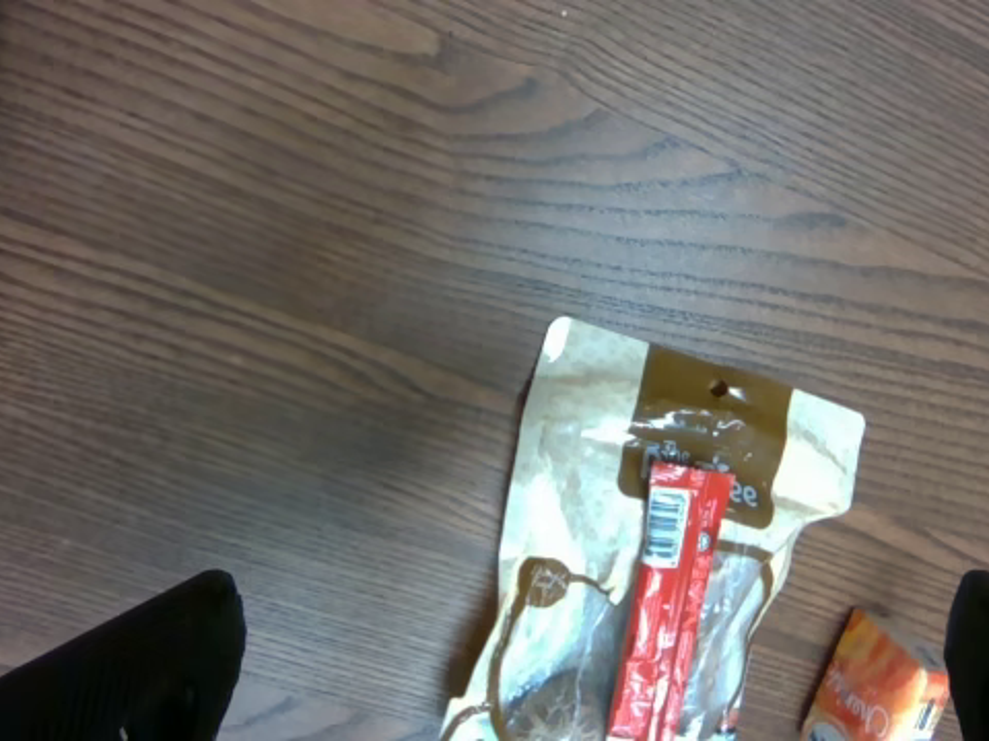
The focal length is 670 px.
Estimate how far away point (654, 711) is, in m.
0.284
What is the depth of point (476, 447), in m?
0.285
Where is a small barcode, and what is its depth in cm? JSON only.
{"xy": [666, 517], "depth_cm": 26.4}
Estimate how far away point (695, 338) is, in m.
0.292
